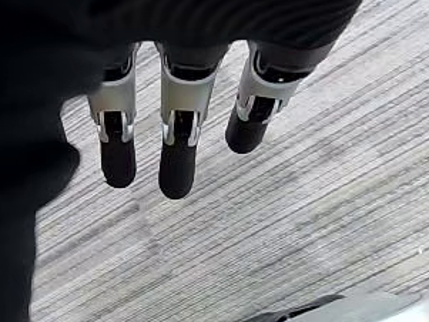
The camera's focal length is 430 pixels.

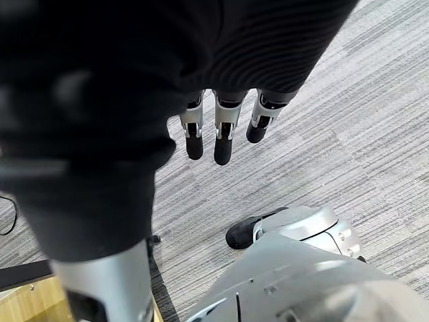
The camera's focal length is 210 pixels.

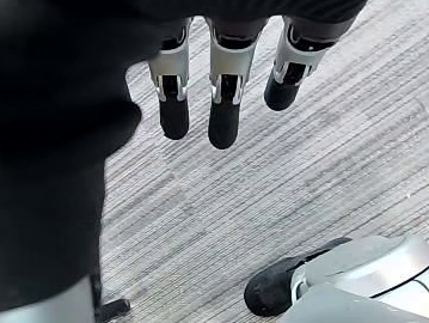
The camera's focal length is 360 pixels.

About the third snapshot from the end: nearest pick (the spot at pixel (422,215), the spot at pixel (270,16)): spot at pixel (270,16)
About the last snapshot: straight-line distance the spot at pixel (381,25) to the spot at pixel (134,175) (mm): 455
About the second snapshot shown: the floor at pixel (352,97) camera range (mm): 515
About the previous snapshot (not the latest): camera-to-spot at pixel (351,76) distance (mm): 524
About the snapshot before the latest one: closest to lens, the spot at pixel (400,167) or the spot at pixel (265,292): spot at pixel (265,292)
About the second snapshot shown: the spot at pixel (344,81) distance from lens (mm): 525
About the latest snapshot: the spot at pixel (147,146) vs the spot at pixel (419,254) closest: spot at pixel (419,254)
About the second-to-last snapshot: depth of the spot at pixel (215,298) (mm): 131
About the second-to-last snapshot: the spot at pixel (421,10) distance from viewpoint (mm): 507
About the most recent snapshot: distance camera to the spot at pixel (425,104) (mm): 515
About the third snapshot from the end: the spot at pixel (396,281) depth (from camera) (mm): 518
